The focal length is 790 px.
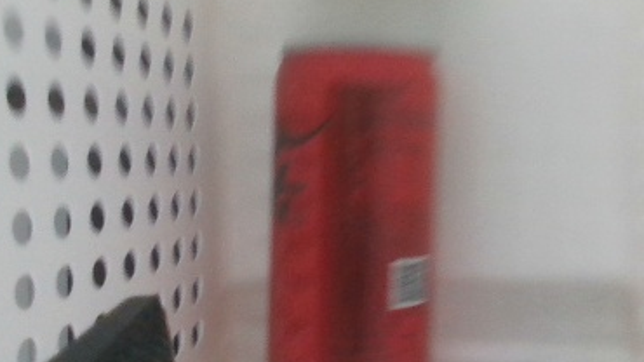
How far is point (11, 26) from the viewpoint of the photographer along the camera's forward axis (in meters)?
0.178

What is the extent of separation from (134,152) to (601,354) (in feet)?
0.536

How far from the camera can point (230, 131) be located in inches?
11.28

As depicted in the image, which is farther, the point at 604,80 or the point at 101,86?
the point at 604,80

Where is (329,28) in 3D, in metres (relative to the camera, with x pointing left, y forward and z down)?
(-0.003, 0.282, -0.055)

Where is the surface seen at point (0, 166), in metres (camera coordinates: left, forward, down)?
(0.067, 0.174, -0.003)

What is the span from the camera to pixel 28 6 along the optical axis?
0.604 ft

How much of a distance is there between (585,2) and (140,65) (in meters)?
0.151

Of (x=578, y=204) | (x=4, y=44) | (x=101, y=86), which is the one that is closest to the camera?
(x=4, y=44)

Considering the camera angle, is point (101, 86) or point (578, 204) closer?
point (101, 86)

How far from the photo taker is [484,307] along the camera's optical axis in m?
0.269

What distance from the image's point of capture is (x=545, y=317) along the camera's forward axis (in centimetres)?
26.4

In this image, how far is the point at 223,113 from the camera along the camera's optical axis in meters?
0.282

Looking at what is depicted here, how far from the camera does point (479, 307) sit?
0.269m

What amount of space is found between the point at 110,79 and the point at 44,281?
0.059 m

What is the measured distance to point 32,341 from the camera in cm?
18.4

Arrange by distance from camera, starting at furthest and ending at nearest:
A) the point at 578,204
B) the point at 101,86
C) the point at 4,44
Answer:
1. the point at 578,204
2. the point at 101,86
3. the point at 4,44

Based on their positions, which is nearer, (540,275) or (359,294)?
(359,294)

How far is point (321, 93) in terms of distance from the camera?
8.51 inches

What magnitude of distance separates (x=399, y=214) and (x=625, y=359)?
0.102 meters

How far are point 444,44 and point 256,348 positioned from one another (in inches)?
4.96

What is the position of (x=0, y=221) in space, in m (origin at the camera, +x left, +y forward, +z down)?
(0.067, 0.174, 0.008)

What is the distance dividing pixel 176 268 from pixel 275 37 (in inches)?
3.60
